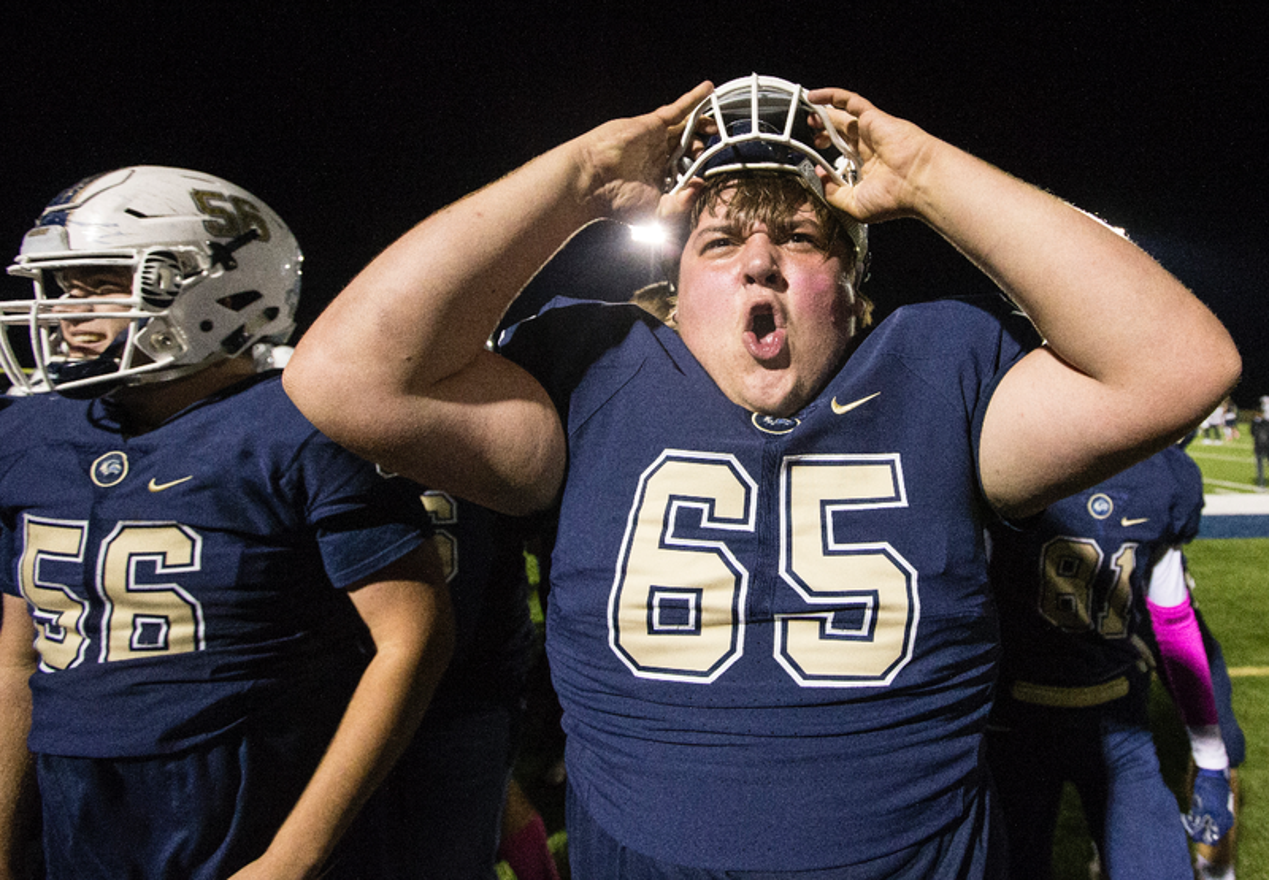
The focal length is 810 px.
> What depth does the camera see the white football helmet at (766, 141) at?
1.000 meters.
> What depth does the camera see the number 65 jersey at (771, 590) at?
0.888 meters.
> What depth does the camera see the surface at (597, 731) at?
0.920 meters.
